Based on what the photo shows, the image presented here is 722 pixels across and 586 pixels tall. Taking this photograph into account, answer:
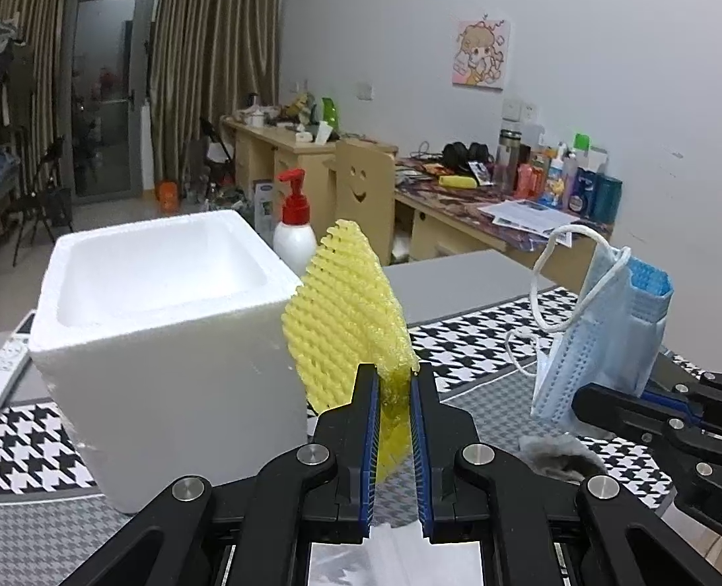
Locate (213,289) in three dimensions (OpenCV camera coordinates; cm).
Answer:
(-13.9, -0.2, 36.5)

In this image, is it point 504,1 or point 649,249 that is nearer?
point 649,249

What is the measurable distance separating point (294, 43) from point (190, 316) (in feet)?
11.637

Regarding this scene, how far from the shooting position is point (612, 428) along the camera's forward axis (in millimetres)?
143

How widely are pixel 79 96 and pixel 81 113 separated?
16.4cm

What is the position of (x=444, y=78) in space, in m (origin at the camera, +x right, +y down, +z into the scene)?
(0.370, -0.981, 1.653)

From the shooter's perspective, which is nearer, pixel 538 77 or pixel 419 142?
pixel 538 77

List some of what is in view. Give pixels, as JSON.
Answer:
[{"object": "yellow foam net", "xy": [347, 319]}]

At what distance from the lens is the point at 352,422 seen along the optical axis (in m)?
0.096

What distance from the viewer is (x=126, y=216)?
9.579 feet

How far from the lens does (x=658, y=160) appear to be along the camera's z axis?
0.939 metres

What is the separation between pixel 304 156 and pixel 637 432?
6.031 ft

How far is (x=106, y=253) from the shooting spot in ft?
0.990

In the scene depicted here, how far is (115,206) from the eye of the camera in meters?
3.132

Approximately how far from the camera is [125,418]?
20.6cm

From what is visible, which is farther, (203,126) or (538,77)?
(203,126)

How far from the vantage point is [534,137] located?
50.50 inches

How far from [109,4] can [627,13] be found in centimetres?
388.5
